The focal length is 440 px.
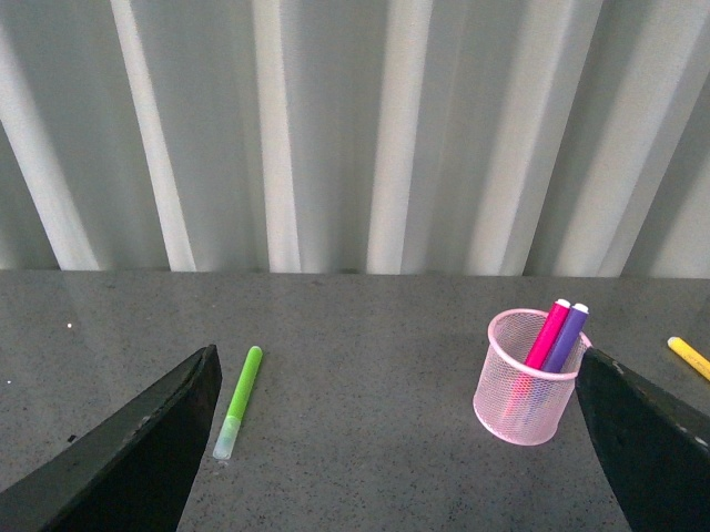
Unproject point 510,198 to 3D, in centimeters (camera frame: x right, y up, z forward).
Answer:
(21.5, 10.2, 60.8)

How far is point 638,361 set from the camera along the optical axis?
1.719 feet

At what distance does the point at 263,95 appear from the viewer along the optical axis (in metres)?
0.526

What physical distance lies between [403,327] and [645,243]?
447mm

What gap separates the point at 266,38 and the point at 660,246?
0.672 m

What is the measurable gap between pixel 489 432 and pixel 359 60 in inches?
17.44

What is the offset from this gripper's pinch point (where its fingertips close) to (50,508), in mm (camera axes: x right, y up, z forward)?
(-48, -9, -45)

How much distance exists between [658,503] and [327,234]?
0.580m

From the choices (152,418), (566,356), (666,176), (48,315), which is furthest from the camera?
(666,176)

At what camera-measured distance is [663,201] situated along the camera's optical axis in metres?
0.663

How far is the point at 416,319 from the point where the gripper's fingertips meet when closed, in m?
0.479

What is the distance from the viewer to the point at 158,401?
77 mm

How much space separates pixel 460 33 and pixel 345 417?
444 mm

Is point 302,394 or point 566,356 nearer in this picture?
point 566,356

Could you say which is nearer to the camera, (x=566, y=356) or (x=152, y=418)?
(x=152, y=418)

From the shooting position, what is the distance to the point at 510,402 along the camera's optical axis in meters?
0.390

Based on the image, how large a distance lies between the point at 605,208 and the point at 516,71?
23.9 cm

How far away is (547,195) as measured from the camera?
65.0 cm

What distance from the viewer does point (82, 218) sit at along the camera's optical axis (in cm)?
60.0

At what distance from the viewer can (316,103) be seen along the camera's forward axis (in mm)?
538

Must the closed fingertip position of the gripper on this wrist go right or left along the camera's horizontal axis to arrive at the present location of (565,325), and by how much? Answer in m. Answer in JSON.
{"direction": "right", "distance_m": 0.161}

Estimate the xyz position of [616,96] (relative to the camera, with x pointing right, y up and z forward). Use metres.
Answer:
(0.337, 0.227, 0.566)

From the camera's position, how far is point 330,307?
1.928ft

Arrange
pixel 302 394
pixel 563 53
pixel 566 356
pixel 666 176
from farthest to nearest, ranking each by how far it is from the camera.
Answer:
pixel 666 176
pixel 563 53
pixel 302 394
pixel 566 356

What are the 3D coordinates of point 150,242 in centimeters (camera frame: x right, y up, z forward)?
(-30.7, 4.6, 66.1)

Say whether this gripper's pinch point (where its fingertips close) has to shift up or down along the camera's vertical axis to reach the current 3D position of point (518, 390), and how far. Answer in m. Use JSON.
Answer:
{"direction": "down", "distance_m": 0.080}

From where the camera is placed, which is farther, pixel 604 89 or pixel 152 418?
pixel 604 89
